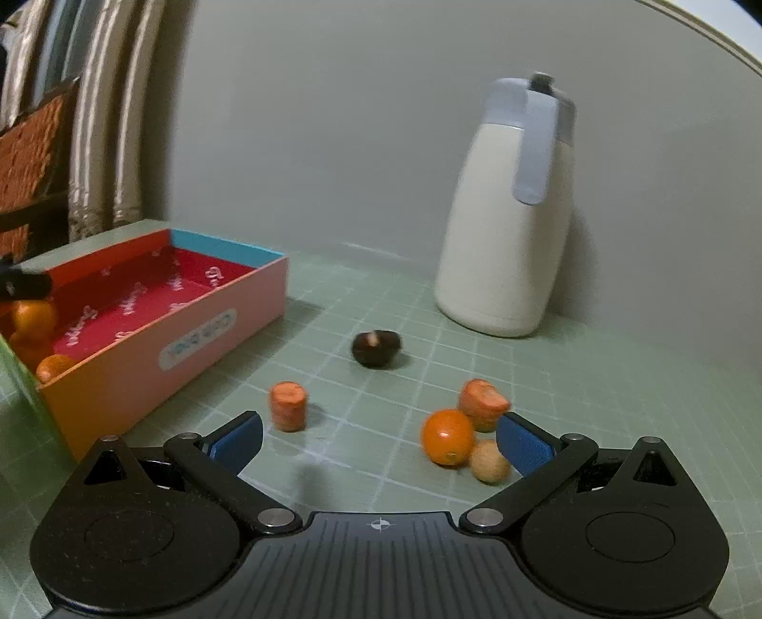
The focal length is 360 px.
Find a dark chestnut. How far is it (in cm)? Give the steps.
Position in the image: (377, 348)
Opposite edges: (350, 347), (400, 350)
Apparent size = sqrt((400 - 350)^2 + (350 - 347)^2) = 50 px
Physical size: about 3.8 cm
Depth = focal length * physical size / apparent size = 360 * 3.8 / 50 = 27.4 cm
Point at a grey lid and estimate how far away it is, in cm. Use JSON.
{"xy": [504, 104], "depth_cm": 27.7}
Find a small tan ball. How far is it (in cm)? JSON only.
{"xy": [487, 460], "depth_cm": 17.8}
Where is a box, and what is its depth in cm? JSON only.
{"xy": [190, 343], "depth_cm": 21.1}
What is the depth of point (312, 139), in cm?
49.3
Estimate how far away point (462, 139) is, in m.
0.427
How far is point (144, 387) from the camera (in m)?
0.178
